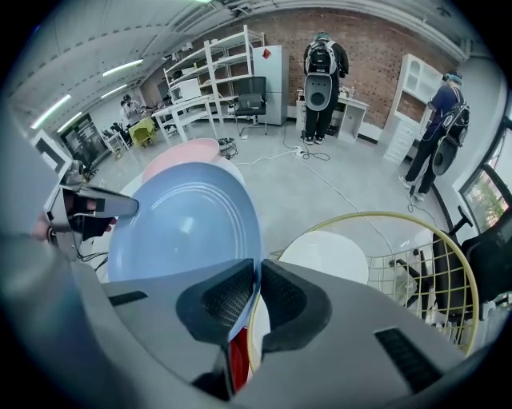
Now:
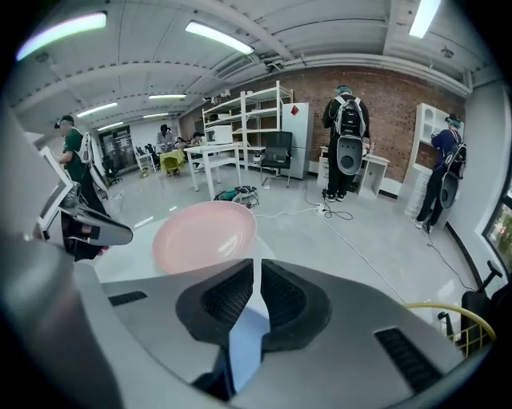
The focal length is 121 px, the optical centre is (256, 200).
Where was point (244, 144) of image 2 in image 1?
[215, 96]
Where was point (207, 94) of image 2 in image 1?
[167, 52]
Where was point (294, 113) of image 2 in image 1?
[265, 57]
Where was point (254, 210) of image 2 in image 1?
[234, 160]
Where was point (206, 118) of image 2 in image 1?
[170, 77]
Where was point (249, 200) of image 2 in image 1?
[227, 151]
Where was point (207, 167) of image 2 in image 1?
[179, 126]
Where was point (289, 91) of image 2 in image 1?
[259, 34]
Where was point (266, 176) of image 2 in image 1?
[242, 126]
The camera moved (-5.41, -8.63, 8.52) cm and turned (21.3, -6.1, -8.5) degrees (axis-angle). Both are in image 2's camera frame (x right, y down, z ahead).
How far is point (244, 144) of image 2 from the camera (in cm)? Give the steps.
In image 1: (215, 96)
Lens distortion: too large to triangulate
Depth by eye ≈ 288.0 cm
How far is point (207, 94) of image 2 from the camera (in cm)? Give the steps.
In image 1: (167, 52)
Lens distortion: too large to triangulate
Depth by eye ≈ 376.5 cm
